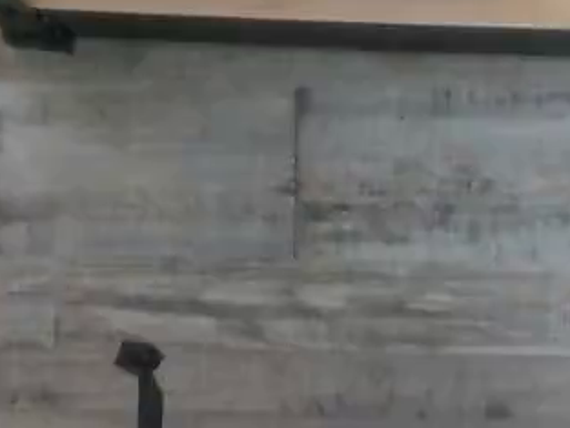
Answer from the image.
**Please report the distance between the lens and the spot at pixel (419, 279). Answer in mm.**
825 millimeters.

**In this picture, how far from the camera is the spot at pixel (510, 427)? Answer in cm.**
80.5 centimeters.

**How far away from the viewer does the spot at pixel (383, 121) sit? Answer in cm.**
84.5 centimeters.

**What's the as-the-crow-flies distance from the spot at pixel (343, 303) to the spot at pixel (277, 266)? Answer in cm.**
5.7 centimeters.

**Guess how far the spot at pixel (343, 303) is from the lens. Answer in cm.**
82.7 centimeters.

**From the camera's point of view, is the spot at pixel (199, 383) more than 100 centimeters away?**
No.

